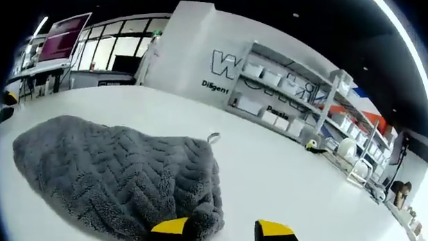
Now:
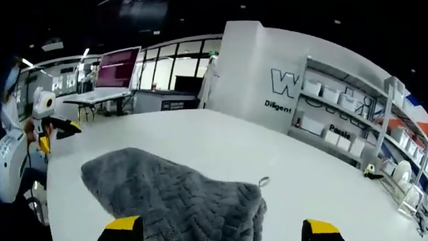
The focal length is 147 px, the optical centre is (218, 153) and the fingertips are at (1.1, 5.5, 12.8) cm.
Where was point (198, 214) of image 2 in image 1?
[139, 176]
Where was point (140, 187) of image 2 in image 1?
[68, 150]
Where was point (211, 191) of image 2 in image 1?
[152, 147]
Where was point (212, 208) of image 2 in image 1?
[156, 168]
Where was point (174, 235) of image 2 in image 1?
[112, 208]
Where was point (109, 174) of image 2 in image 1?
[37, 143]
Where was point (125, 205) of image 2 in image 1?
[50, 174]
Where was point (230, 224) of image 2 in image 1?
[184, 188]
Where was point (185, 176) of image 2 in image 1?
[120, 134]
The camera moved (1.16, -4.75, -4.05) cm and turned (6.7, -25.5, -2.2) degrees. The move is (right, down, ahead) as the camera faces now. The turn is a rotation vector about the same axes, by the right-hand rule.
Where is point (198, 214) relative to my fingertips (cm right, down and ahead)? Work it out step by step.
Match in image 1: (139, 176)
Lens distortion: too large to triangulate
Depth ≈ 18.6 cm
Right of the camera ≈ -2.8 cm
Down from the camera ≈ 8.2 cm
From the fingertips = (right, down, depth) - fingertips = (-2.8, 8.2, 18.6) - (1.1, 5.5, 12.8) = (-3.9, 2.7, 5.8) cm
Is that point where the fingertips would close? no
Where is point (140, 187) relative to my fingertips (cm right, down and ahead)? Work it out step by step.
Match in image 1: (68, 150)
Lens distortion: too large to triangulate
Depth ≈ 21.0 cm
Right of the camera ≈ -12.7 cm
Down from the camera ≈ 5.5 cm
From the fingertips = (right, down, depth) - fingertips = (-12.7, 5.5, 21.0) - (1.1, 5.5, 12.8) = (-13.8, 0.0, 8.2) cm
Is that point where the fingertips would close? no
